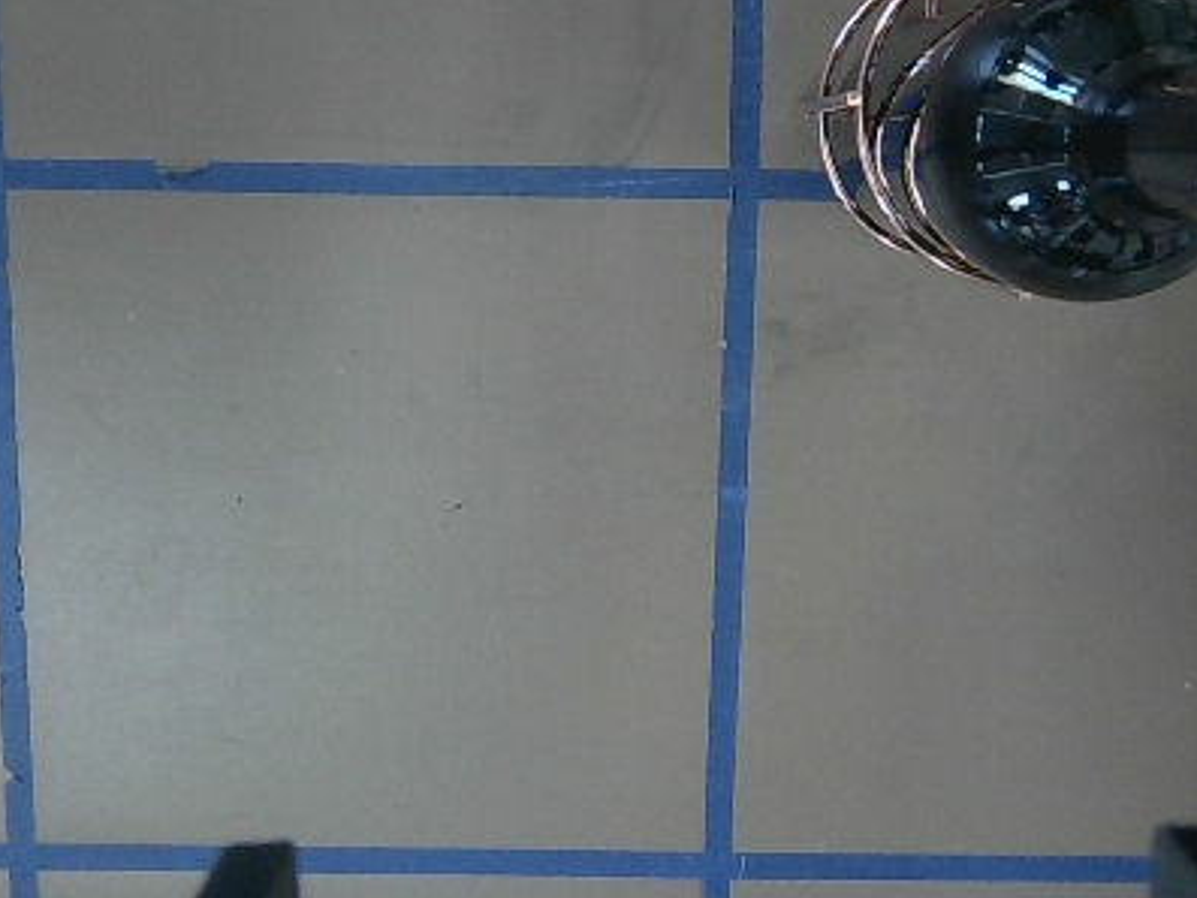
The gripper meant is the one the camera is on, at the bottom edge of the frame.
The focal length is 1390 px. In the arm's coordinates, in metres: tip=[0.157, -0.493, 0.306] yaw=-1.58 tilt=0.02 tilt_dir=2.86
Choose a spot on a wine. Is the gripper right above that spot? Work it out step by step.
Wine: at (1099, 122)
Spot straight below the gripper: (656, 424)
Gap right in the image ≈ 0.080 m
Gap up in the image ≈ 0.089 m
Image right, in the arm's axes = (cos(yaw), sin(yaw)) = (cos(-1.58), sin(-1.58)) = (-0.009, -1.000)
Image up, in the arm's axes = (-sin(yaw), cos(yaw)) = (1.000, -0.009)
Move = gap right · image right + gap up · image up = 0.080 · (-0.009, -1.000) + 0.089 · (1.000, -0.009) = (0.088, -0.081) m
New position = tip + move = (0.157, -0.493) + (0.088, -0.081) = (0.245, -0.574) m
Length of the move = √(0.088² + (-0.081)²) = 0.120 m
Lined up (within 0.02 m)? 0.120 ≥ 0.02, so no
